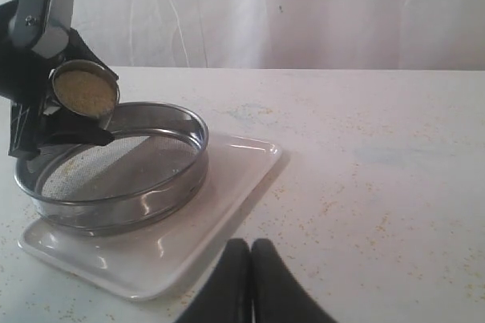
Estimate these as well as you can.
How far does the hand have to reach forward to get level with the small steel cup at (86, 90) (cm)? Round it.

26 cm ahead.

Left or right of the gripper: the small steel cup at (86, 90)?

Should be left.

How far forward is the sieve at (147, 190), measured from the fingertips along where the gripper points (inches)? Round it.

9 in or so.

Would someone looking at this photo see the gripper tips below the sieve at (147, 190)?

Yes.

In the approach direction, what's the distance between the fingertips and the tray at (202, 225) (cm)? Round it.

24 cm in the pointing direction.

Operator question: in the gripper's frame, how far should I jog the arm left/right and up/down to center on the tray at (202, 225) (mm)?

Aligning the claw with the tray at (202, 225) in gripper coordinates takes 38 mm to the left and 118 mm down.

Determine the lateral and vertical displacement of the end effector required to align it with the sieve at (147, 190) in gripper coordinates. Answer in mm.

Move the gripper 85 mm to the left and 75 mm down.

